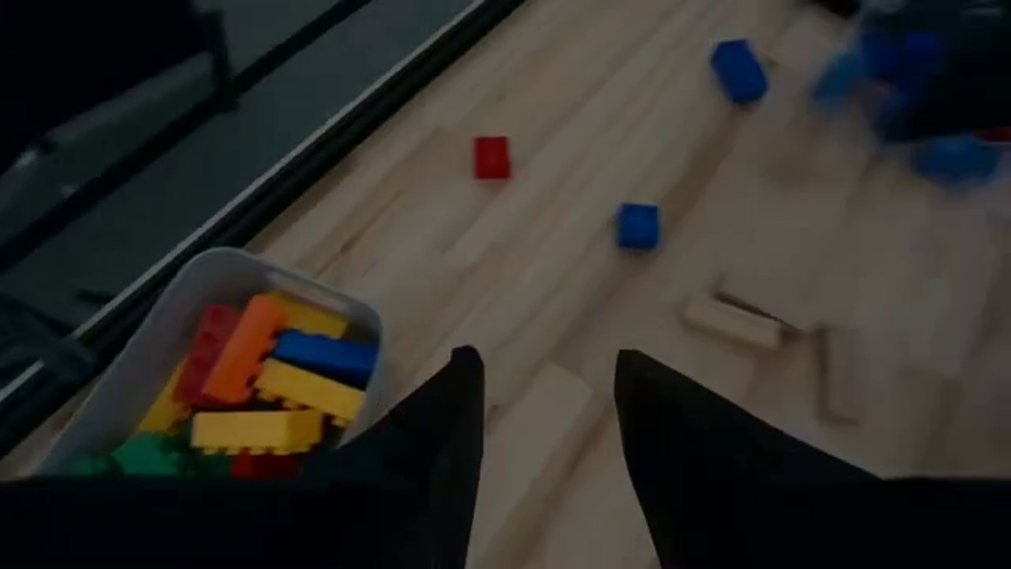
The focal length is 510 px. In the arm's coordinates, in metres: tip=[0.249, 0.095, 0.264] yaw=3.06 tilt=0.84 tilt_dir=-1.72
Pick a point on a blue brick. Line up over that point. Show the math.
Blue brick: at (335, 357)
Going straight down, the gripper lands at: (497, 503)
Error right in the image ≈ -0.105 m
Error up in the image ≈ 0.078 m
Image right, in the arm's axes = (cos(yaw), sin(yaw)) = (cos(3.06), sin(3.06)) = (-0.997, 0.082)
Image up, in the arm's axes = (-sin(yaw), cos(yaw)) = (-0.082, -0.997)
Move = error right × image right + error up × image up = -0.105 × (-0.997, 0.082) + 0.078 × (-0.082, -0.997) = (0.098, -0.086) m
Goal = tip + move = (0.249, 0.095) + (0.098, -0.086) = (0.347, 0.009) m
Length of the move = √(0.098² + (-0.086)²) = 0.130 m
Lined up to begin with (within 0.02 m)? 0.130 ≥ 0.02, so no
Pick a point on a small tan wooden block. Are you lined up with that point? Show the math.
Small tan wooden block: at (755, 331)
Going straight down, the gripper lands at: (497, 503)
Error right in the image ≈ 0.199 m
Error up in the image ≈ 0.123 m
Image right, in the arm's axes = (cos(yaw), sin(yaw)) = (cos(3.06), sin(3.06)) = (-0.997, 0.082)
Image up, in the arm's axes = (-sin(yaw), cos(yaw)) = (-0.082, -0.997)
Move = error right × image right + error up × image up = 0.199 × (-0.997, 0.082) + 0.123 × (-0.082, -0.997) = (-0.208, -0.106) m
Goal = tip + move = (0.249, 0.095) + (-0.208, -0.106) = (0.041, -0.011) m
Length of the move = √((-0.208)² + (-0.106)²) = 0.233 m
Lined up (within 0.02 m)? 0.233 ≥ 0.02, so no
